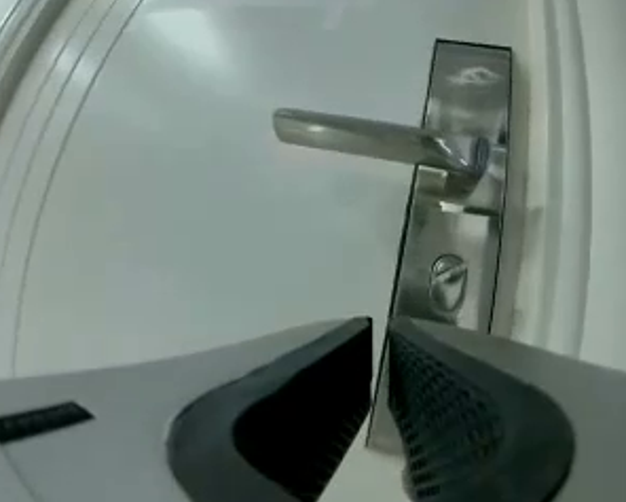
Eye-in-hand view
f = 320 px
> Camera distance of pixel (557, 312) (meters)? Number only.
0.16
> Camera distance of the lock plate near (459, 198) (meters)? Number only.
0.20
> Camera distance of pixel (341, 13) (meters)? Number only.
0.26
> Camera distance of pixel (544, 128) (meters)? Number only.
0.17
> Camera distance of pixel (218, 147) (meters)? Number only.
0.28
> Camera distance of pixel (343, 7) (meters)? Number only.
0.26
